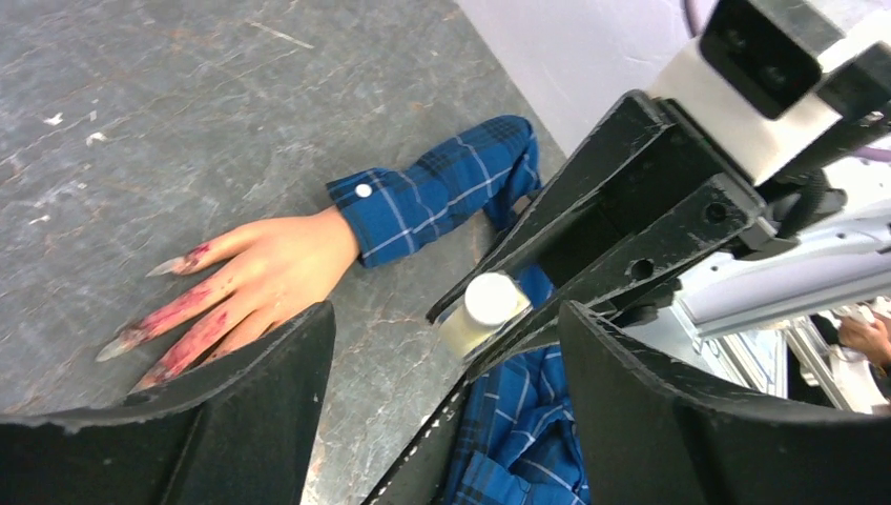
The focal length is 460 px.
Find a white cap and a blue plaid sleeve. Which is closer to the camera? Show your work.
White cap: at (490, 295), depth ≈ 16.6 cm
Blue plaid sleeve: at (403, 207), depth ≈ 41.1 cm
Depths: 16.6 < 41.1
Closer: white cap
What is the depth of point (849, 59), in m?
0.133
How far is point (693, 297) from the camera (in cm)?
79.7
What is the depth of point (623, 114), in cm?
17.4
